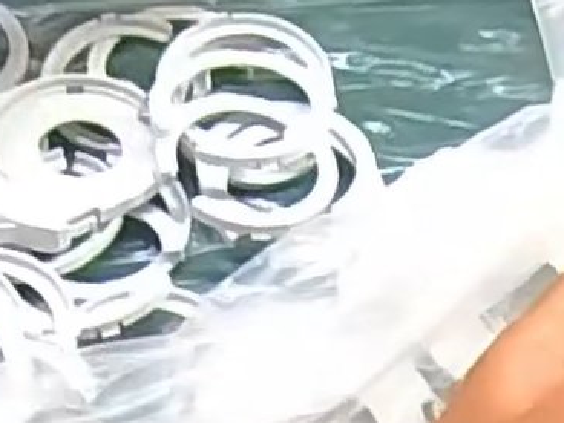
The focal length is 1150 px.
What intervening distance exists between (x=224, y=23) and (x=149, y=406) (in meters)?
0.123

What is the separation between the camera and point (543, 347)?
22.9cm

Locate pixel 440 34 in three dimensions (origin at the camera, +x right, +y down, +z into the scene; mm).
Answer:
(50, -56, 364)

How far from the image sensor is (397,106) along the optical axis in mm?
347

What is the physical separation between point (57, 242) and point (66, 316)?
21 mm

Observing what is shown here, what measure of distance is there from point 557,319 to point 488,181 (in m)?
0.056

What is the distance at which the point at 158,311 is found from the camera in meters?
0.292

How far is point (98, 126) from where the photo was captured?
1.079ft

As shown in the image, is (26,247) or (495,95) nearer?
(26,247)

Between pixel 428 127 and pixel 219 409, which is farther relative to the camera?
pixel 428 127

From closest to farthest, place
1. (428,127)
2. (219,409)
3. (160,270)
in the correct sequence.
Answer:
1. (219,409)
2. (160,270)
3. (428,127)

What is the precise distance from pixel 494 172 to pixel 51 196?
0.116 metres

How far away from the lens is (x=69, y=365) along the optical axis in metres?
0.272

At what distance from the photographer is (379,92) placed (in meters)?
0.349

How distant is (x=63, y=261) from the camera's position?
29.6cm

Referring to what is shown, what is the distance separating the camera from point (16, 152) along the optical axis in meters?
0.312

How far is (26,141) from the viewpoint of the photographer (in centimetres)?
31.6

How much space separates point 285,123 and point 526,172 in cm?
7.3

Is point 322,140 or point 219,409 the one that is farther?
point 322,140

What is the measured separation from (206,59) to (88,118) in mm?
38

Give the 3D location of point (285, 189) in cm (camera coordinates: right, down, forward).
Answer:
(0.1, -0.6, 32.7)

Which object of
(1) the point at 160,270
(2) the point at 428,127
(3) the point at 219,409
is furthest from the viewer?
(2) the point at 428,127

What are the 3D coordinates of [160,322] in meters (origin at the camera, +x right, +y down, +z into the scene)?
(-0.031, 0.028, 0.292)
